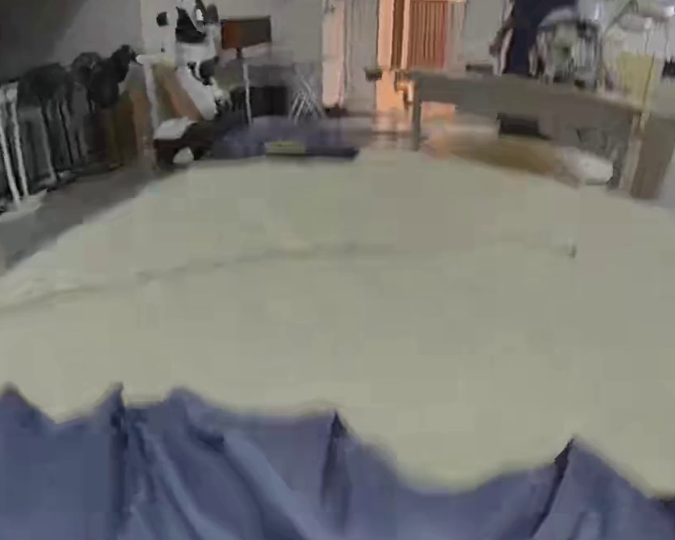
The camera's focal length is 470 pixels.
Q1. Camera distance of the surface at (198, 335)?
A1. about 37.2cm

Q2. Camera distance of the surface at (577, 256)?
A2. about 51.4cm

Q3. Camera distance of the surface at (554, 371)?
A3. about 32.2cm

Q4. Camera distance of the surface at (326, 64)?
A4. about 573.7cm

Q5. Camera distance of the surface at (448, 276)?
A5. about 45.2cm

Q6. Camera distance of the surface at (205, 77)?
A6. about 346.3cm

